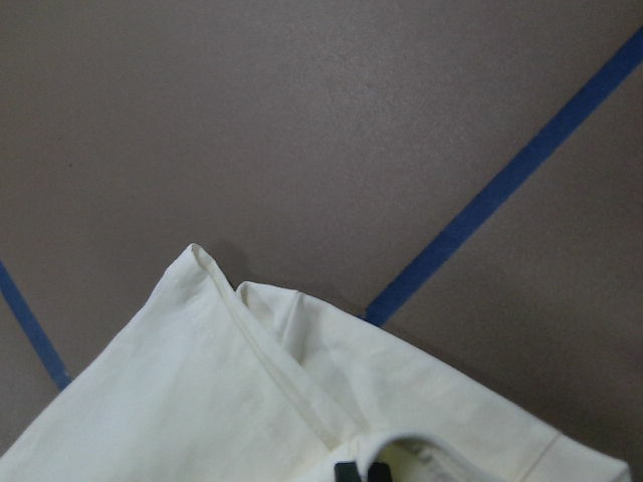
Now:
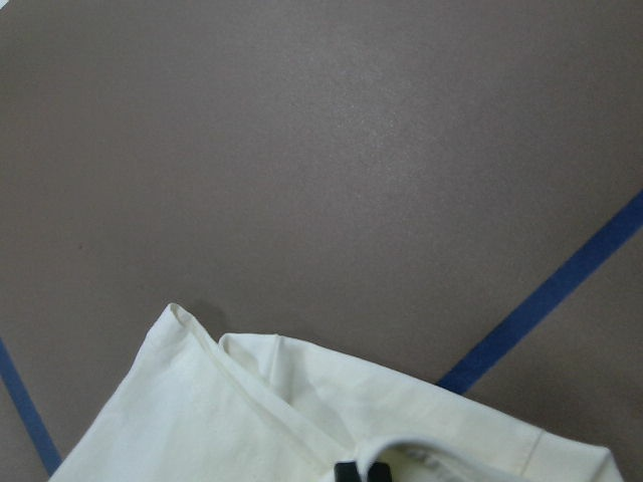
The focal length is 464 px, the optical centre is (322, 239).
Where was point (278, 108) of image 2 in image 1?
[257, 13]
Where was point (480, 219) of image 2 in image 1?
[458, 99]
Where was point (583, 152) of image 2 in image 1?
[558, 24]
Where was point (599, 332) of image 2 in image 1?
[575, 194]
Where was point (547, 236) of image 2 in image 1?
[523, 108]
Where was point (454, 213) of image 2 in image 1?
[432, 96]
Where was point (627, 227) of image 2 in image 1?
[602, 92]
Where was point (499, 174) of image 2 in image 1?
[476, 54]
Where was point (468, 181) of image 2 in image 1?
[446, 63]
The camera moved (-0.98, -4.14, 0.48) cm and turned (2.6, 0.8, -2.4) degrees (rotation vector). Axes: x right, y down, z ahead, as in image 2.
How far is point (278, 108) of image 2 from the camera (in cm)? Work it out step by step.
In image 1: (257, 13)
Lens distortion: small
Without the rotation = (257, 13) rotated by (-2.6, -0.8, 2.4) degrees = (261, 36)
Disparity in y = 36 - 108 = -72 px
Pixels from centre = 36 - 239 = -203 px
Depth = (focal length * move down - pixels from centre * move ahead) / disparity = (464 * (-4.14) - (-203) * 0.48) / (-72) = (-1920.96 - (-97.44)) / (-72) = -1823.52 / (-72) = 25.3 cm
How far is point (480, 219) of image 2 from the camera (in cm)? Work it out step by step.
In image 1: (458, 99)
Lens distortion: small
Without the rotation = (458, 99) rotated by (-2.6, -0.8, 2.4) degrees = (455, 128)
Disparity in y = 128 - 219 = -91 px
Pixels from centre = 128 - 239 = -111 px
Depth = (focal length * move down - pixels from centre * move ahead) / disparity = (464 * (-4.14) - (-111) * 0.48) / (-91) = (-1920.96 - (-53.28)) / (-91) = -1867.68 / (-91) = 20.5 cm
